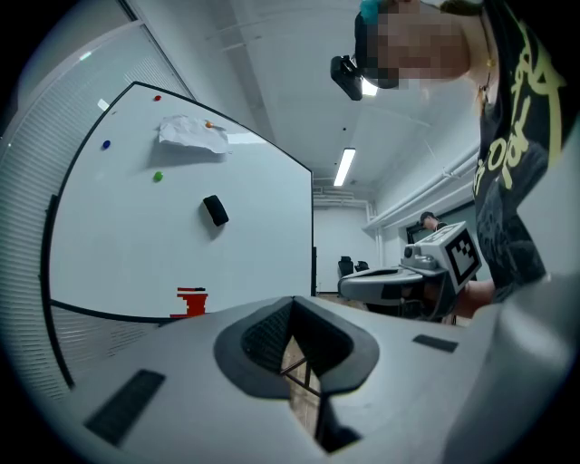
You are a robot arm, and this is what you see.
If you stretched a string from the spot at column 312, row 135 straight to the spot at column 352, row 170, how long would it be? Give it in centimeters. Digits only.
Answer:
160.9
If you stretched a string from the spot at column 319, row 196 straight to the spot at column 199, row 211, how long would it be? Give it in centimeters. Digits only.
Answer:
402.3
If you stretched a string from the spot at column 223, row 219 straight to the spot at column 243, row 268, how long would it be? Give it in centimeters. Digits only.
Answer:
19.7
